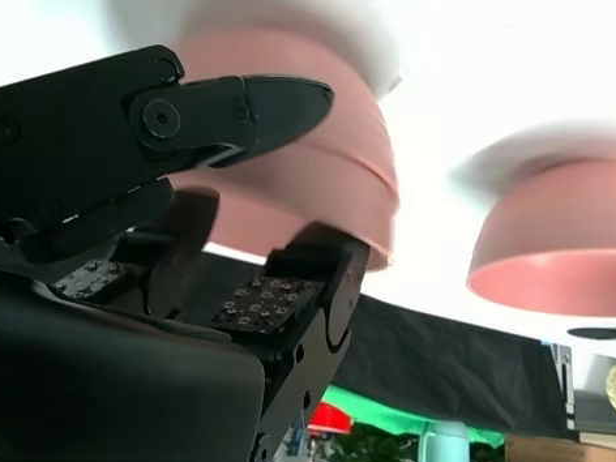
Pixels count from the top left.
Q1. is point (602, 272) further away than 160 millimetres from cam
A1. Yes.

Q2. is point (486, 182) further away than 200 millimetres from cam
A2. Yes.

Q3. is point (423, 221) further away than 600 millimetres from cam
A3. No.

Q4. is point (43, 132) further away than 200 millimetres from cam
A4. No.

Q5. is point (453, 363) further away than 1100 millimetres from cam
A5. No.

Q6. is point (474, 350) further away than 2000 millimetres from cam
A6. No.

